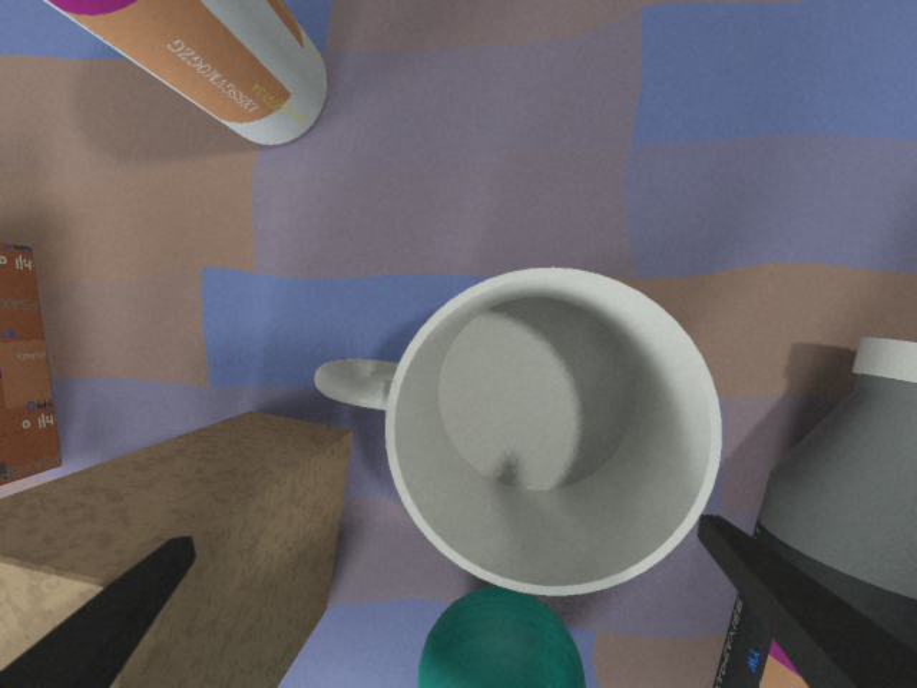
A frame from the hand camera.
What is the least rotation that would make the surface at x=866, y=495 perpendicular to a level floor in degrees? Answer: 42
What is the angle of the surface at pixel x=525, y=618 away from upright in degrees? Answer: 12
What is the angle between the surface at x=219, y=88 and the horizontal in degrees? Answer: 90
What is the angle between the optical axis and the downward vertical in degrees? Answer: 7
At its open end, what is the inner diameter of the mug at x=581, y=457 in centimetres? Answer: 9.0
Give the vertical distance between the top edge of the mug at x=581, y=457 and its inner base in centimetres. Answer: 7.1
